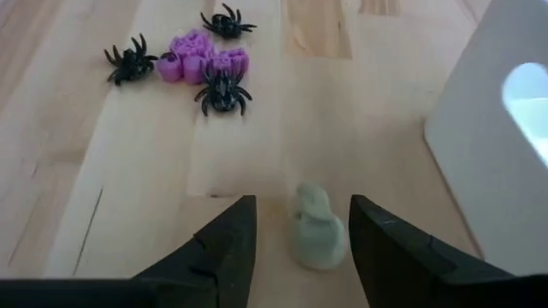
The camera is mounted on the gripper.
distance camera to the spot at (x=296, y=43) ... 19.5 centimeters
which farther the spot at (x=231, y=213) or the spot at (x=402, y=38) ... The spot at (x=402, y=38)
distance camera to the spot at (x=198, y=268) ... 6.1 centimeters
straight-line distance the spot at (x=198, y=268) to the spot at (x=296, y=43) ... 16.4 centimeters
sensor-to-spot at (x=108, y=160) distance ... 14.0 centimeters
